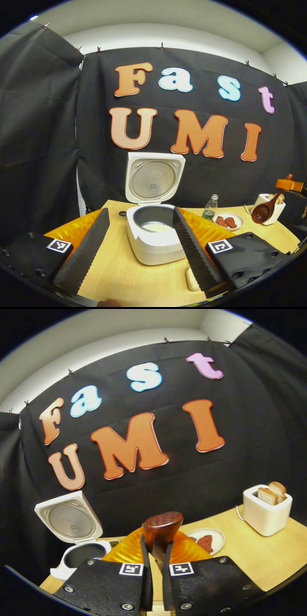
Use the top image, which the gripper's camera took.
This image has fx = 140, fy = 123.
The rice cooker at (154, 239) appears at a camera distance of 30.2 cm.
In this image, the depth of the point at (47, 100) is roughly 56.1 cm.
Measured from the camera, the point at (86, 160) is 93.8 cm away.
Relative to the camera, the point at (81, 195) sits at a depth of 96.4 cm.
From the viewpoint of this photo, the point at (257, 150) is 80.3 cm away.
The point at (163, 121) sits 83.2 cm from the camera.
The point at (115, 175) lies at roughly 94.1 cm from the camera.
